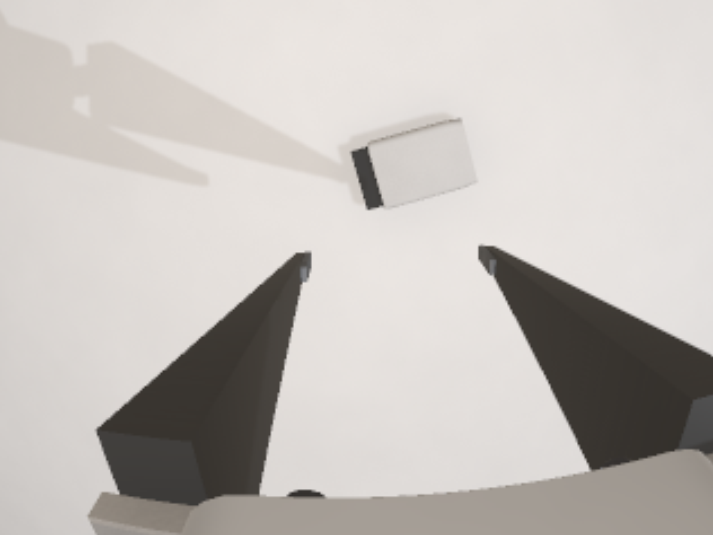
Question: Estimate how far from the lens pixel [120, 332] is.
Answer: 0.237 m

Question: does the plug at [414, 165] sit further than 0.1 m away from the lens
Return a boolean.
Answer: true

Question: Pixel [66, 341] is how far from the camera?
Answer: 0.241 m

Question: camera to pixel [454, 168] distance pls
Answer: 0.197 m

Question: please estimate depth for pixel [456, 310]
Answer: 0.227 m

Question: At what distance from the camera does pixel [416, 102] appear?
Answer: 0.197 m

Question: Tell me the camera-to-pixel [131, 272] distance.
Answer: 0.226 m

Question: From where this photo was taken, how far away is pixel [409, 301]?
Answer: 0.226 m

